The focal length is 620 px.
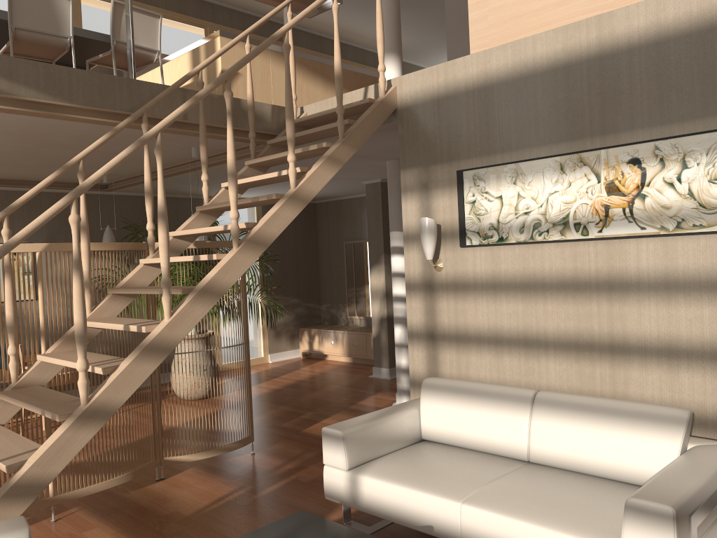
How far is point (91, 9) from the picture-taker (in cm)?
730

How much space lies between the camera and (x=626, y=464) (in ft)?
9.19

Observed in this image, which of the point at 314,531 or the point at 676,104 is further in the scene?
the point at 676,104

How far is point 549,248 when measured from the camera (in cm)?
356

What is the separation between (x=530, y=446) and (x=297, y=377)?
5031mm

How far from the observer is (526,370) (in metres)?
3.69

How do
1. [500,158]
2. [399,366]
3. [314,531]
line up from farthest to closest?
[399,366], [500,158], [314,531]

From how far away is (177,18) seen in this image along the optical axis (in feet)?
26.7

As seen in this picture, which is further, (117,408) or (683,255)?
(683,255)

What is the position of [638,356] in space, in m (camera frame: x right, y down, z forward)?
(1.46, 0.45, 3.24)

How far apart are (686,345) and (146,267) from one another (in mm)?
3109

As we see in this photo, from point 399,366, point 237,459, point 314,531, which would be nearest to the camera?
point 314,531

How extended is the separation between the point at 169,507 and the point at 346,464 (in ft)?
4.33

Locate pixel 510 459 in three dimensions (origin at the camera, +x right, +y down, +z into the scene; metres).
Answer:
(0.78, 0.98, 3.20)

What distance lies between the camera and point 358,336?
28.0 ft

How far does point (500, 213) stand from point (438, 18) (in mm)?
6812

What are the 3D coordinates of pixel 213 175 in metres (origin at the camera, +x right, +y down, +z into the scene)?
(-1.51, -0.98, 6.48)

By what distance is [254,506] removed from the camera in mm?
3745

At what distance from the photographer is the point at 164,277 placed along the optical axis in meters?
3.03

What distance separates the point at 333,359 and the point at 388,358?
1.73m

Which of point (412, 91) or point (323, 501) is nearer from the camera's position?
point (323, 501)

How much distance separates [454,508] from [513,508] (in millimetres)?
264

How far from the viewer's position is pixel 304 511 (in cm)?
289
